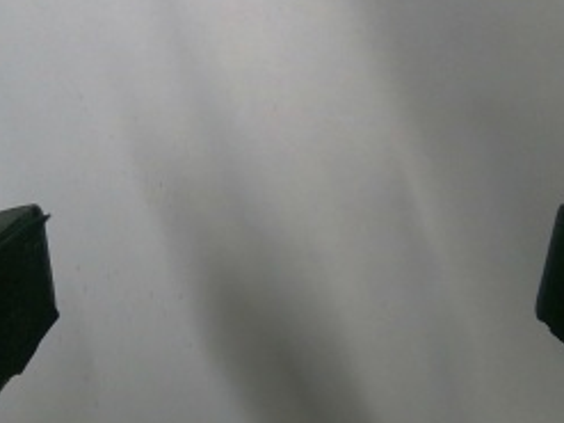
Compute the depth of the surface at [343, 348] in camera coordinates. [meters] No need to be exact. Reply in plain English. The estimated depth of the surface at [343, 348] from the camera is 0.14 m.
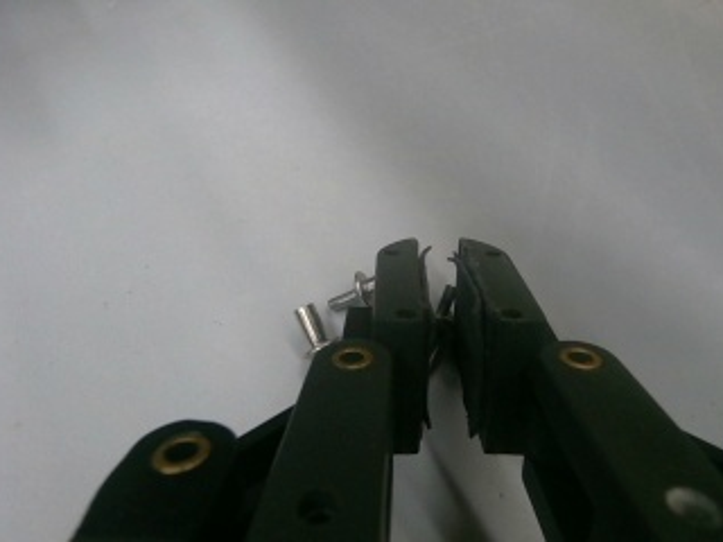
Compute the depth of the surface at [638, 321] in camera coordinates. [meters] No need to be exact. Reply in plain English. The estimated depth of the surface at [638, 321] from the camera is 0.11 m.
